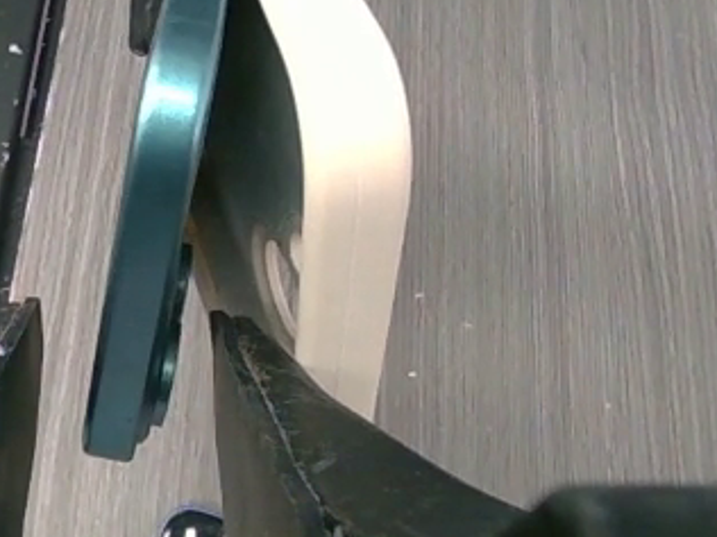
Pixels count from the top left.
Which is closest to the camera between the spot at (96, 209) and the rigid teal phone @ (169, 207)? rigid teal phone @ (169, 207)
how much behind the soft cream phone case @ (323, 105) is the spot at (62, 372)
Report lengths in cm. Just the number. 28.3
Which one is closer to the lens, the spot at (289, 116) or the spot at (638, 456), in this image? spot at (289, 116)
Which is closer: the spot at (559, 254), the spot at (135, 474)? spot at (135, 474)
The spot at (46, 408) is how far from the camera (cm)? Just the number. 39.3
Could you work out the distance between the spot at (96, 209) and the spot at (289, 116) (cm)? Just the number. 32.2
